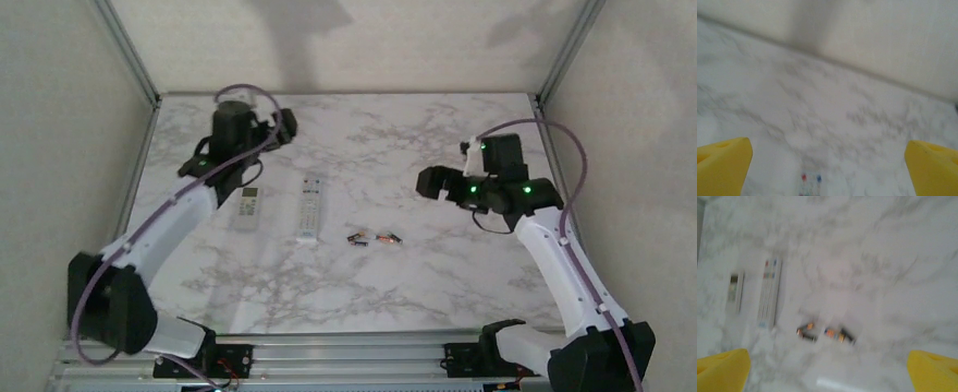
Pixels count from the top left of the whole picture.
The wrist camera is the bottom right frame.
The z-distance from the camera to the long remote control at column 768, row 294 is 0.409 meters.
The true length of the long remote control at column 768, row 294, not its pixel size, is 0.178 meters.
distance from the long remote control at column 768, row 294 to the batteries at column 809, row 336 is roughly 0.159 meters
The camera sees the batteries at column 809, row 336 at a depth of 0.338 meters.
